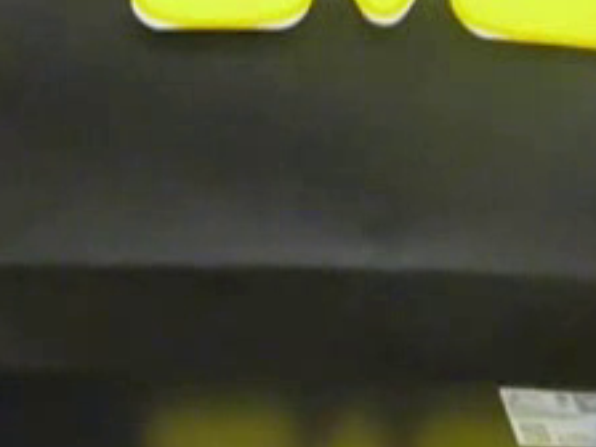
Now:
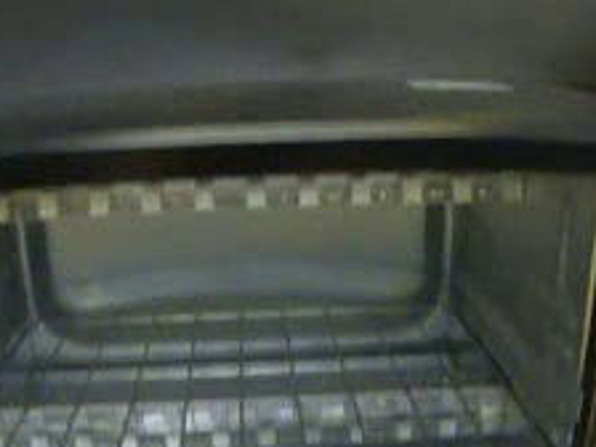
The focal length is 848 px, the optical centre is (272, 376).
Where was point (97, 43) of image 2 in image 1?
[125, 194]
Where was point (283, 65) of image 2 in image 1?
[347, 237]
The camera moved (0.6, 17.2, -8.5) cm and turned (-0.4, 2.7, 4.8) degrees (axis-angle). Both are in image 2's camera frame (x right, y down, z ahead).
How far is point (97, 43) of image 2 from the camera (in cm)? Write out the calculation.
In image 1: (125, 194)
Lens distortion: too large to triangulate
Depth: about 62.5 cm
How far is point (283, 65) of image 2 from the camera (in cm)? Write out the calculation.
In image 1: (347, 237)
Lens distortion: too large to triangulate
Depth: about 64.1 cm
